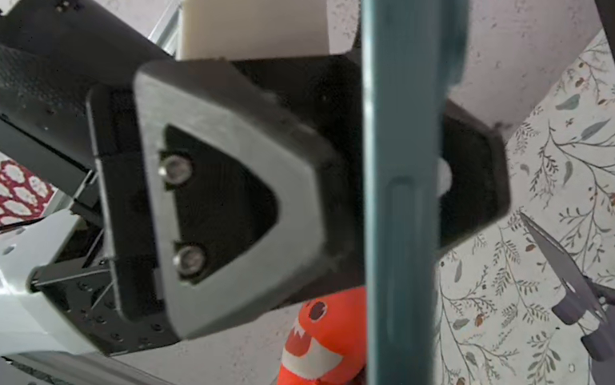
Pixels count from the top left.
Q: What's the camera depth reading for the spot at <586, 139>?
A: Approx. 474 mm
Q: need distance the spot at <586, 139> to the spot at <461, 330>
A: Approx. 210 mm
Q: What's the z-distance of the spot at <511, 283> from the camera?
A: Approx. 475 mm
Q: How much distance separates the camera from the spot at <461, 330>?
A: Approx. 509 mm
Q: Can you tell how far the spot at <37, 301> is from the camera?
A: Approx. 301 mm
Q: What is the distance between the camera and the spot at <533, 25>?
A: Approx. 609 mm
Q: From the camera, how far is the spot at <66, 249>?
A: Approx. 307 mm
